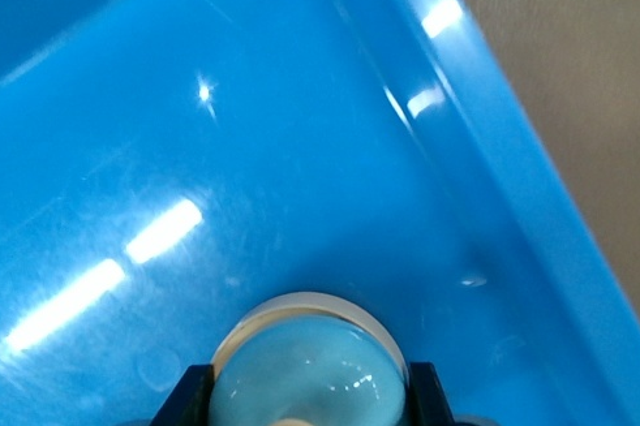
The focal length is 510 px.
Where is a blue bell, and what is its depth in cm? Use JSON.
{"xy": [309, 399], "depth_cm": 12.6}
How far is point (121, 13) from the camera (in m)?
0.16
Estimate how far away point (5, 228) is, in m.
0.17
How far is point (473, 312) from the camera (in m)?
0.16
